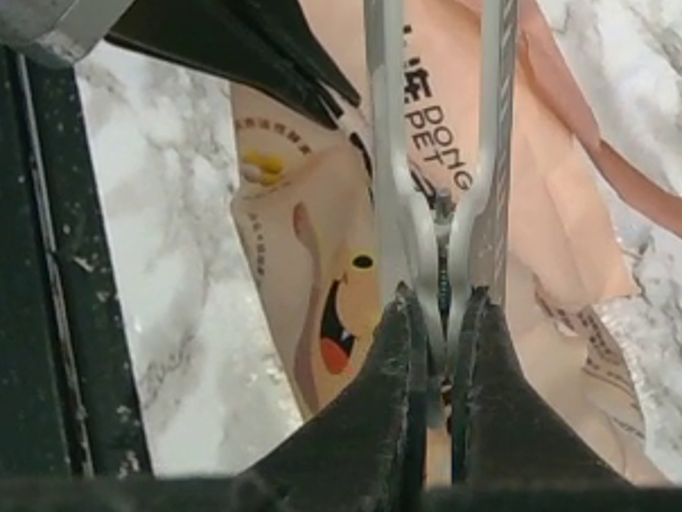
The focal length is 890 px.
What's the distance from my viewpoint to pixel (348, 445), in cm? approx. 9.1 cm
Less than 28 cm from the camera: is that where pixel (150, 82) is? no
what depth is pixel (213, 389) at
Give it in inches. approx. 16.7 in
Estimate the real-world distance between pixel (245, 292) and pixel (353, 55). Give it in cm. approx. 16.4 cm
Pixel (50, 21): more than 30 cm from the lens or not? no
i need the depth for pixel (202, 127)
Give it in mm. approx. 470 mm
